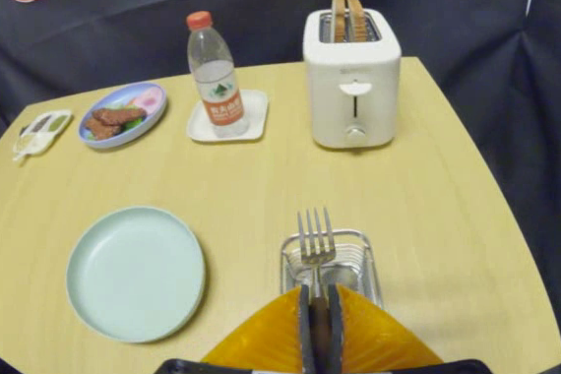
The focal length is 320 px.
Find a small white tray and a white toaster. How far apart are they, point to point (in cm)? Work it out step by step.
Small white tray: pixel (202, 133), depth ≈ 50.9 cm
White toaster: pixel (350, 67), depth ≈ 35.0 cm
Difference in the image plane ≈ 25.0 cm
Depth difference = 50.9 - 35.0 = 15.9 cm
Straight-line distance = √(difference in the image plane² + depth difference²) = √(25.0² + 15.9²) = 29.6 cm
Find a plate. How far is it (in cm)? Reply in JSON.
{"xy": [145, 96], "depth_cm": 59.4}
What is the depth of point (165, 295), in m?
0.290
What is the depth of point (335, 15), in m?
0.391
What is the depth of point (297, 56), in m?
0.778
